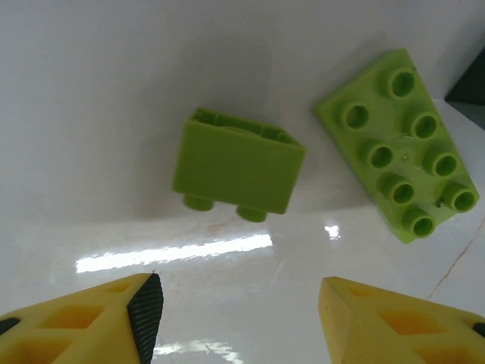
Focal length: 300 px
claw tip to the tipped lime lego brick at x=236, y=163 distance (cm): 4.2
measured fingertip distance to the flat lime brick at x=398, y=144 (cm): 6.8
